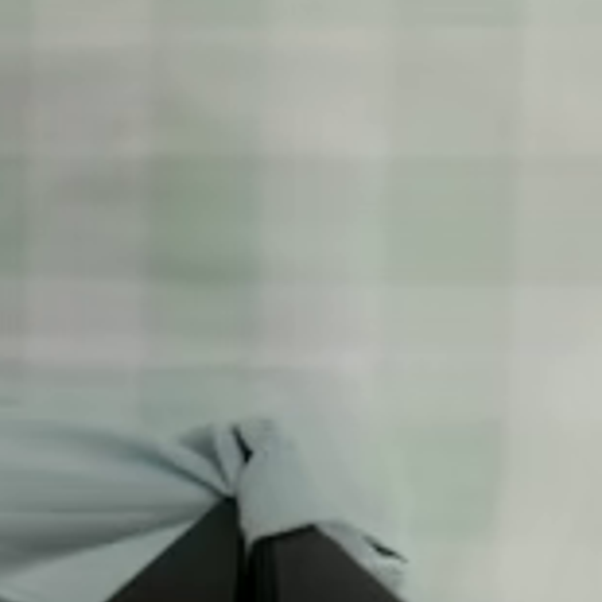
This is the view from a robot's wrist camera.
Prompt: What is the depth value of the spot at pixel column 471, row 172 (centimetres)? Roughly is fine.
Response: 29 cm

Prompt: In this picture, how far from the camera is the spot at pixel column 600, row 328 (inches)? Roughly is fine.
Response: 11 in

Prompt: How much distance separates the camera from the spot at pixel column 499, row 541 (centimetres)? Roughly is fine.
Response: 28 cm

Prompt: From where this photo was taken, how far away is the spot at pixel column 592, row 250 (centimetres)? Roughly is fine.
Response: 28 cm

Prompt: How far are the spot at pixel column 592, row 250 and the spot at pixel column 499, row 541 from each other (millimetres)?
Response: 95 mm

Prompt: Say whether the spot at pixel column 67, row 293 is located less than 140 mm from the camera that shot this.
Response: no

